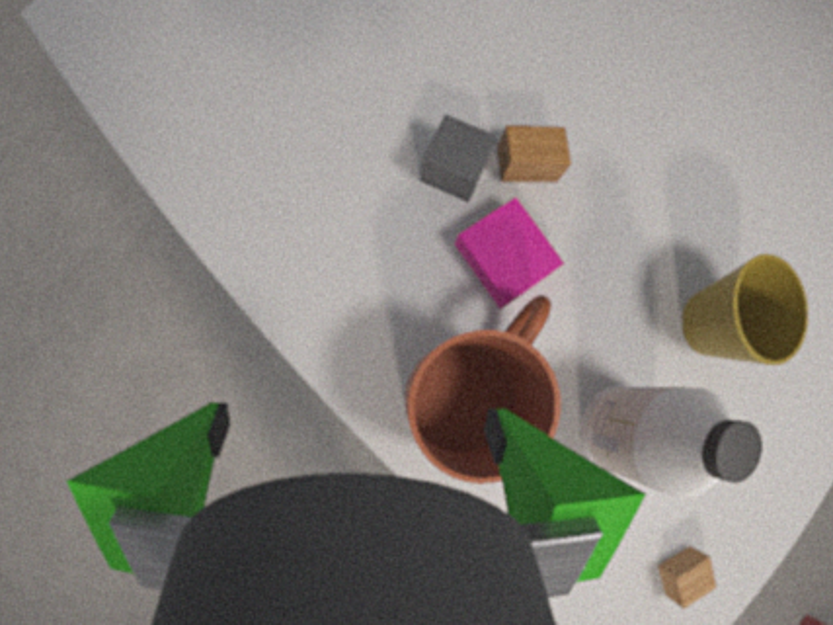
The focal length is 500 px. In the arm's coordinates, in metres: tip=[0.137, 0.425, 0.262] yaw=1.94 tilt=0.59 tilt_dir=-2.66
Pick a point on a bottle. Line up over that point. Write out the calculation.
Bottle: at (670, 438)
Spot straight below the gripper: (379, 393)
Error right in the picture ≈ 0.151 m
Error up in the picture ≈ -0.022 m
Picture right, in the arm's axes = (cos(yaw), sin(yaw)) = (cos(1.94), sin(1.94)) = (-0.361, 0.933)
Picture up, in the arm's axes = (-sin(yaw), cos(yaw)) = (-0.933, -0.361)
Move = error right × picture right + error up × picture up = 0.151 × (-0.361, 0.933) + (-0.022) × (-0.933, -0.361) = (-0.034, 0.149) m
Goal = tip + move = (0.137, 0.425) + (-0.034, 0.149) = (0.103, 0.574) m
Length of the move = √((-0.034)² + 0.149²) = 0.153 m
Lined up already (within 0.02 m)? 0.153 ≥ 0.02, so no
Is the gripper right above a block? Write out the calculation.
Block: at (508, 252)
Spot straight below the gripper: (379, 393)
Error right in the picture ≈ 0.084 m
Error up in the picture ≈ 0.093 m
Picture right, in the arm's axes = (cos(yaw), sin(yaw)) = (cos(1.94), sin(1.94)) = (-0.361, 0.933)
Picture up, in the arm's axes = (-sin(yaw), cos(yaw)) = (-0.933, -0.361)
Move = error right × picture right + error up × picture up = 0.084 × (-0.361, 0.933) + 0.093 × (-0.933, -0.361) = (-0.117, 0.045) m
Goal = tip + move = (0.137, 0.425) + (-0.117, 0.045) = (0.020, 0.470) m
Length of the move = √((-0.117)² + 0.045²) = 0.125 m
Lined up (within 0.02 m)? 0.125 ≥ 0.02, so no
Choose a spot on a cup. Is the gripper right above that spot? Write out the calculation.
Cup: at (759, 311)
Spot straight below the gripper: (379, 393)
Error right in the picture ≈ 0.285 m
Error up in the picture ≈ 0.052 m
Picture right, in the arm's axes = (cos(yaw), sin(yaw)) = (cos(1.94), sin(1.94)) = (-0.361, 0.933)
Picture up, in the arm's axes = (-sin(yaw), cos(yaw)) = (-0.933, -0.361)
Move = error right × picture right + error up × picture up = 0.285 × (-0.361, 0.933) + 0.052 × (-0.933, -0.361) = (-0.151, 0.247) m
Goal = tip + move = (0.137, 0.425) + (-0.151, 0.247) = (-0.014, 0.672) m
Length of the move = √((-0.151)² + 0.247²) = 0.289 m
Lined up (within 0.02 m)? 0.289 ≥ 0.02, so no
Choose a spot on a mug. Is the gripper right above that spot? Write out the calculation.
Mug: at (478, 387)
Spot straight below the gripper: (379, 393)
Error right in the picture ≈ 0.068 m
Error up in the picture ≈ 0.005 m
Picture right, in the arm's axes = (cos(yaw), sin(yaw)) = (cos(1.94), sin(1.94)) = (-0.361, 0.933)
Picture up, in the arm's axes = (-sin(yaw), cos(yaw)) = (-0.933, -0.361)
Move = error right × picture right + error up × picture up = 0.068 × (-0.361, 0.933) + 0.005 × (-0.933, -0.361) = (-0.029, 0.062) m
Goal = tip + move = (0.137, 0.425) + (-0.029, 0.062) = (0.108, 0.487) m
Length of the move = √((-0.029)² + 0.062²) = 0.068 m
Lined up (within 0.02 m)? 0.068 ≥ 0.02, so no
